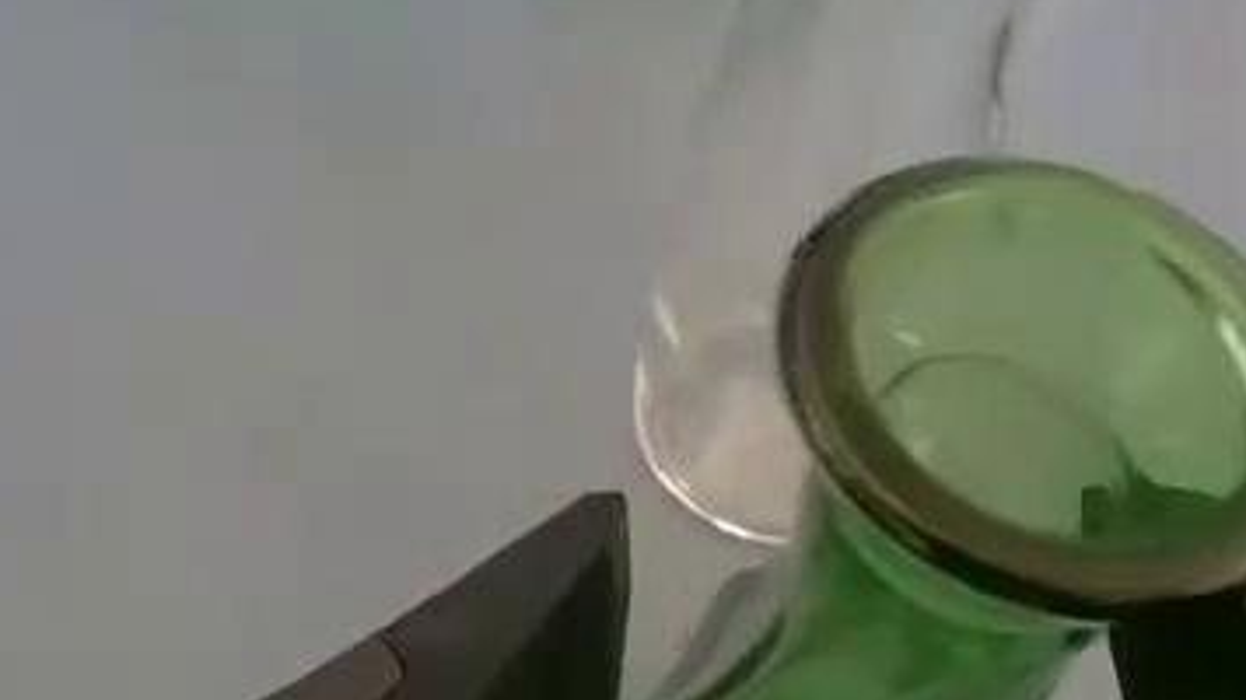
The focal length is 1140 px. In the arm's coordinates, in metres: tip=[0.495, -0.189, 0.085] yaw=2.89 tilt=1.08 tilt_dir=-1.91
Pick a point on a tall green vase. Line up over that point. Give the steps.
Tall green vase: pixel (974, 572)
Going straight down, the gripper lands at: (860, 538)
Offset right in the image ≈ 0.000 m
Offset up in the image ≈ -0.020 m
Image right, in the arm's axes = (cos(yaw), sin(yaw)) = (cos(2.89), sin(2.89)) = (-0.969, 0.249)
Image up, in the arm's axes = (-sin(yaw), cos(yaw)) = (-0.249, -0.969)
Move = offset right * image right + offset up * image up = 0.000 * (-0.969, 0.249) + (-0.020) * (-0.249, -0.969) = (0.005, 0.019) m
Goal = tip + move = (0.495, -0.189) + (0.005, 0.019) = (0.500, -0.170) m
Distance to move = sqrt(0.005^2 + 0.019^2) = 0.01965 m
Lined up already (within 0.02 m)? 0.01965 < 0.02, so yes
